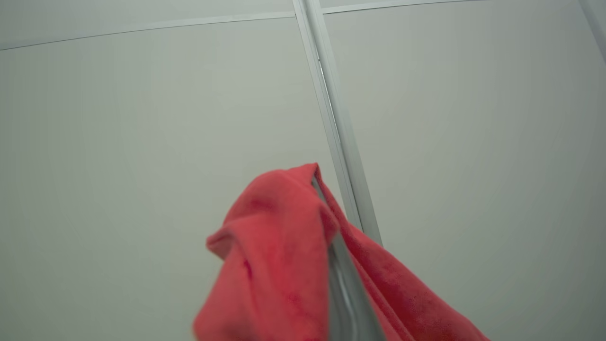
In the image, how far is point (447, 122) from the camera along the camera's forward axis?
1.716 feet

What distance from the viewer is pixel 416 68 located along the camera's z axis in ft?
1.749

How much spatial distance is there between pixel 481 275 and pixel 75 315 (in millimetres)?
867

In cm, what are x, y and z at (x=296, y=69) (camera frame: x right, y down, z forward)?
(-1.3, -21.8, 53.1)

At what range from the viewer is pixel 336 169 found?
0.510 metres

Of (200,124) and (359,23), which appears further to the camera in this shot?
(359,23)

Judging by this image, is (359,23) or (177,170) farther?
(359,23)

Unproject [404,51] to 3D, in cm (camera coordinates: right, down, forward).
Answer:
(24.3, -26.7, 53.8)

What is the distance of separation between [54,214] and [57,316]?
210mm

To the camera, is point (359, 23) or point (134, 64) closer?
point (134, 64)

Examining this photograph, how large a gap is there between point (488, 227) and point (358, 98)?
16.35 inches

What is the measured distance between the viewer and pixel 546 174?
20.25 inches

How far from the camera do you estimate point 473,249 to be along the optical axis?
1.649 ft

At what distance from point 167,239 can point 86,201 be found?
0.572 feet

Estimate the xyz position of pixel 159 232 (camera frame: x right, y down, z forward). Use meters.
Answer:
(-0.297, 0.143, 0.475)

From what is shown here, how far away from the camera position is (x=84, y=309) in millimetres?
440

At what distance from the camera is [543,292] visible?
1.635 feet

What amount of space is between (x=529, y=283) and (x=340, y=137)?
55.3 cm

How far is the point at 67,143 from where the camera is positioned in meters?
0.443

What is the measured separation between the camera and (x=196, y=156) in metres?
0.487

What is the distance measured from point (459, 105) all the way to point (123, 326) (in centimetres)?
86.8
